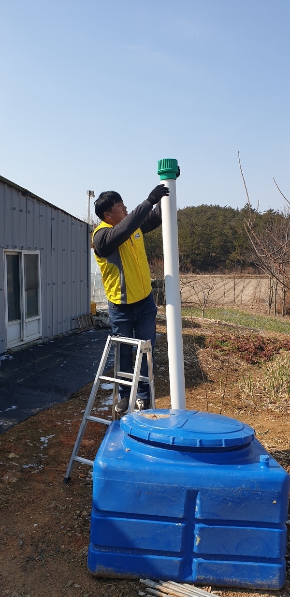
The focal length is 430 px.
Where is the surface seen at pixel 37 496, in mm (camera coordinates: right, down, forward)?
(-739, 1360, 2973)

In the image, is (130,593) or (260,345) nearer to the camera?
(130,593)

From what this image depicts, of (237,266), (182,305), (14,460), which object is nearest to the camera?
(14,460)

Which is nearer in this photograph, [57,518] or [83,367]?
[57,518]

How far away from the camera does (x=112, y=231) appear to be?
302cm

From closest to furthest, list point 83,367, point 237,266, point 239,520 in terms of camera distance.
point 239,520
point 83,367
point 237,266

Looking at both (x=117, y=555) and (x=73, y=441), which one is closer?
(x=117, y=555)

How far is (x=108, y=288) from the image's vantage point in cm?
340

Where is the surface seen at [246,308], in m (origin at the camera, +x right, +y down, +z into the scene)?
(4.67, 0.46, 19.97)

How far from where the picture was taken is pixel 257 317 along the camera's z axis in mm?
15555

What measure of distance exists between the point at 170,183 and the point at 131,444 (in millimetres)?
1709

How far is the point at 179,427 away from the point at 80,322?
8.88 meters

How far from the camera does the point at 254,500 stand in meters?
1.95

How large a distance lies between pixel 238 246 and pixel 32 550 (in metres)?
36.2

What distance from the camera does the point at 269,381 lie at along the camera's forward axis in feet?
18.1

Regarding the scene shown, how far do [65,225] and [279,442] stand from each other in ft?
24.7

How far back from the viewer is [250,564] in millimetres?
2002

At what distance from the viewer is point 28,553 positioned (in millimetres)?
2354

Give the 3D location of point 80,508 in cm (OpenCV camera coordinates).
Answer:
(-42, 136, 280)

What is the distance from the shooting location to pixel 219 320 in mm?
12430

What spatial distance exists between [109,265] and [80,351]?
491 centimetres

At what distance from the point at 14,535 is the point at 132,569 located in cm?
84

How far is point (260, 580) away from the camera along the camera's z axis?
2012 millimetres
